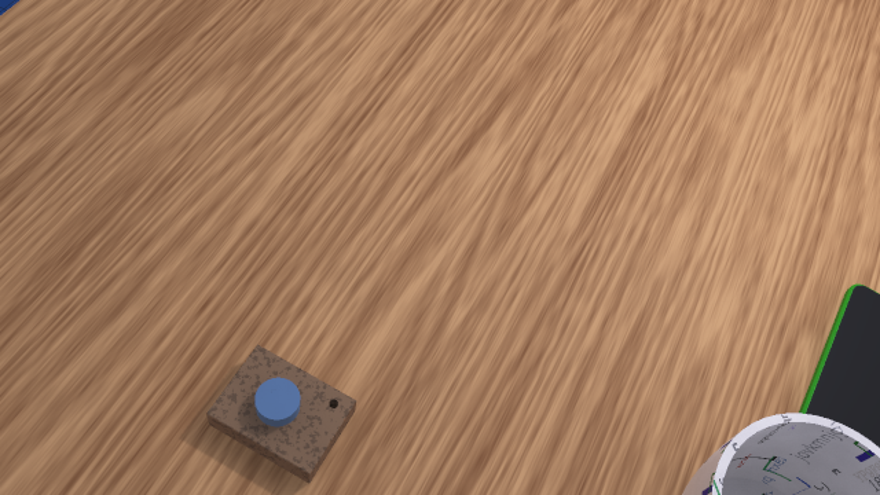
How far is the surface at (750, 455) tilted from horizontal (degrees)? 82 degrees.
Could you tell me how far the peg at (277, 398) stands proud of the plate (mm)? 11 mm.
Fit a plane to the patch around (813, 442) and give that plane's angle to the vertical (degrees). 2 degrees.
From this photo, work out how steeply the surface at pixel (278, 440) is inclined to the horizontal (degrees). 0 degrees.
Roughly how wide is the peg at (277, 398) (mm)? 25 mm.
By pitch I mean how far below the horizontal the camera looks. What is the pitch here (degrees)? 57 degrees.
